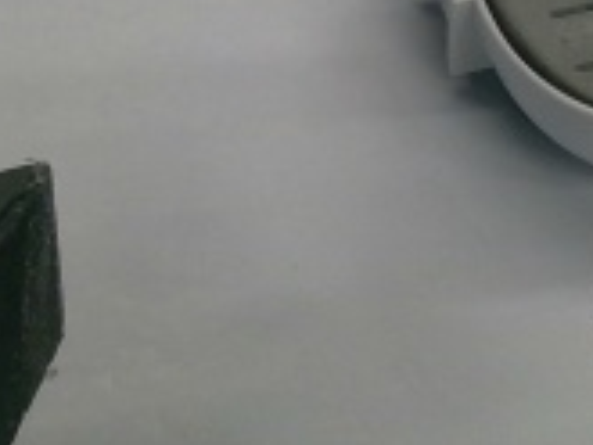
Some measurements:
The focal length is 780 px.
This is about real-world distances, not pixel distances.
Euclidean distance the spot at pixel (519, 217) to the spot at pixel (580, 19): 4.6 cm
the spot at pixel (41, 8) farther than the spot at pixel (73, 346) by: 4.5 cm
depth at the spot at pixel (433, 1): 21.6 cm
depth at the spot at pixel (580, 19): 17.2 cm
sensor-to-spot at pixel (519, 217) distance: 18.0 cm
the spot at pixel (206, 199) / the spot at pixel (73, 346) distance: 4.3 cm
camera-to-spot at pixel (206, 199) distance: 17.2 cm
